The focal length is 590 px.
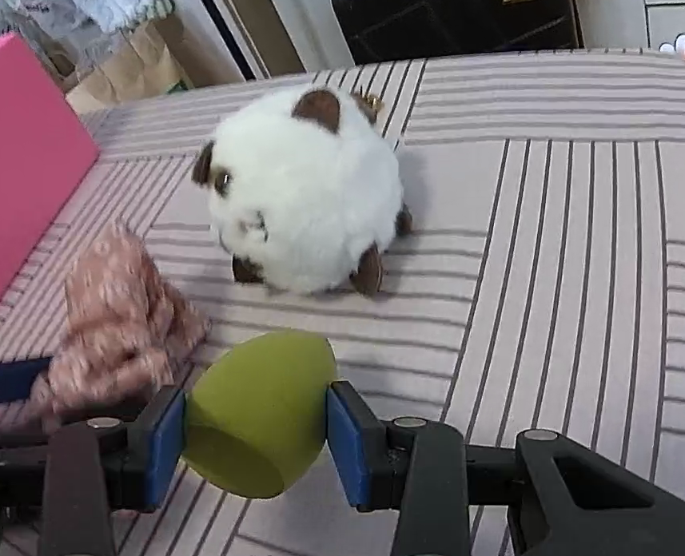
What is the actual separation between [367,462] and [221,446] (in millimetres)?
49

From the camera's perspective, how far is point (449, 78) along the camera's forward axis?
31.5cm

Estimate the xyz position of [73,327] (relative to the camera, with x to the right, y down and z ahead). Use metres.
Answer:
(-0.098, 0.019, 0.203)

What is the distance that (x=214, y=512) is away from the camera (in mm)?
192

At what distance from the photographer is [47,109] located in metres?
0.346

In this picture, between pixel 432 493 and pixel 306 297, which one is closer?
pixel 432 493

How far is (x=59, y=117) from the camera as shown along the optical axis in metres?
0.355

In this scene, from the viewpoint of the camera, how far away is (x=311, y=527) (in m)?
0.179

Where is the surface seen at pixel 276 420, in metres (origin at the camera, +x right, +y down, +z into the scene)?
(-0.015, 0.033, 0.136)

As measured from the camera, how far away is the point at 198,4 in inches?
49.94

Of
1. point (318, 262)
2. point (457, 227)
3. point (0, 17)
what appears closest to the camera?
point (318, 262)

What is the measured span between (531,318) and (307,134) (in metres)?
0.102

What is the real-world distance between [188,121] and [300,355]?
0.903 feet

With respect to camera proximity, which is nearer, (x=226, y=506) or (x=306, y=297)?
(x=226, y=506)

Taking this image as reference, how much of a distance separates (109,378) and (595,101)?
0.250 meters

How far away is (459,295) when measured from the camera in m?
0.221

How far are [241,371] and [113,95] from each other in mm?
1166

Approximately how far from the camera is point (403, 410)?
0.197 meters

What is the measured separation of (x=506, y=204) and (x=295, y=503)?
14.5 centimetres

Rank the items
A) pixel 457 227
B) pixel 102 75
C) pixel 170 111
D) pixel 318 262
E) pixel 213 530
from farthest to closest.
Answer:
pixel 102 75 → pixel 170 111 → pixel 457 227 → pixel 318 262 → pixel 213 530

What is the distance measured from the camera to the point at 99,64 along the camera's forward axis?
3.666 ft

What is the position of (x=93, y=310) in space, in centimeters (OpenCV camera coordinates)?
(-9.0, 1.2, 20.4)

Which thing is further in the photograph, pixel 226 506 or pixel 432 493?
pixel 226 506
